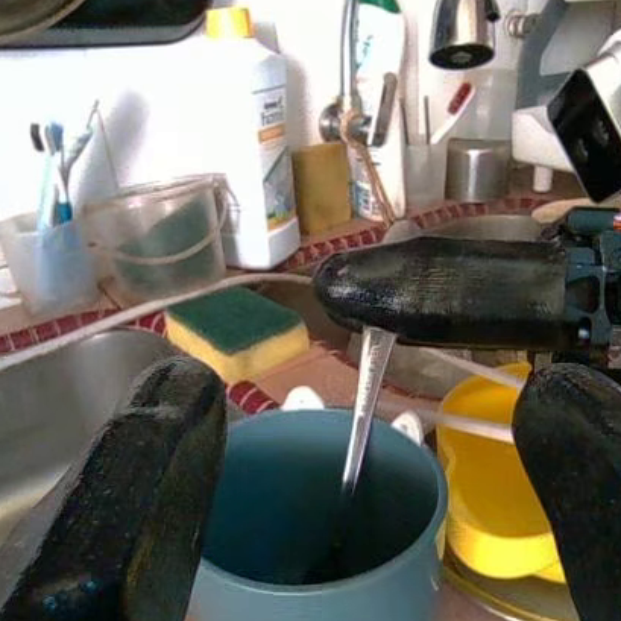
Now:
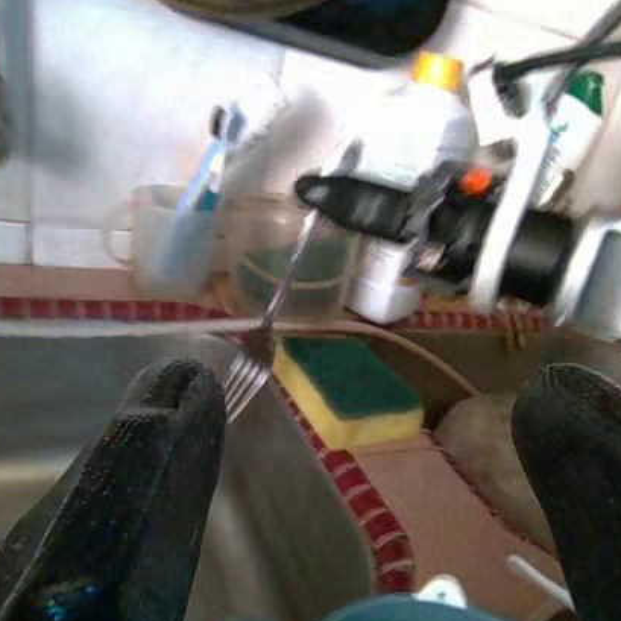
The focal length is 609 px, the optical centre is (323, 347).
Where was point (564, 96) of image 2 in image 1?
[359, 6]
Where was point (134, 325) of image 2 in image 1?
[38, 346]
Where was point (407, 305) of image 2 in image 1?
[288, 245]
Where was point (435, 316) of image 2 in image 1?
[320, 247]
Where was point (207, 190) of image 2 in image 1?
[56, 202]
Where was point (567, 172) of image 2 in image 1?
[387, 74]
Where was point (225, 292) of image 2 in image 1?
[116, 291]
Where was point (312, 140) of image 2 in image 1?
[144, 126]
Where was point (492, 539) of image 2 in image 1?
[387, 406]
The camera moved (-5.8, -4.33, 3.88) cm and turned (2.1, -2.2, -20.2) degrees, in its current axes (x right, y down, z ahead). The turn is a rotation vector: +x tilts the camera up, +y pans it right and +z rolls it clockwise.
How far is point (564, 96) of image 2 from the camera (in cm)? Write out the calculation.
Match in image 1: (359, 6)
Lens distortion: small
Corrected for the turn = (359, 6) rotated by (-2.1, 2.2, 20.2) degrees = (492, 69)
Shift in x = 492 - 564 = -72 px
Pixels from centre = 492 - 323 = 169 px
Depth = (focal length · move right - pixels from centre · move ahead) / shift = (609 · (-5.8) - 169 · 3.88) / (-72) = (-3532.2 - 655.72) / (-72) = -4187.92 / (-72) = 58.2 cm
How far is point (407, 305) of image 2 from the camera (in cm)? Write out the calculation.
Match in image 1: (288, 245)
Lens distortion: small
Corrected for the turn = (288, 245) rotated by (-2.1, 2.2, 20.2) degrees = (344, 266)
Shift in x = 344 - 407 = -63 px
Pixels from centre = 344 - 323 = 21 px
Depth = (focal length · move right - pixels from centre · move ahead) / shift = (609 · (-5.8) - 21 · 3.88) / (-63) = (-3532.2 - 81.48) / (-63) = -3613.68 / (-63) = 57.4 cm
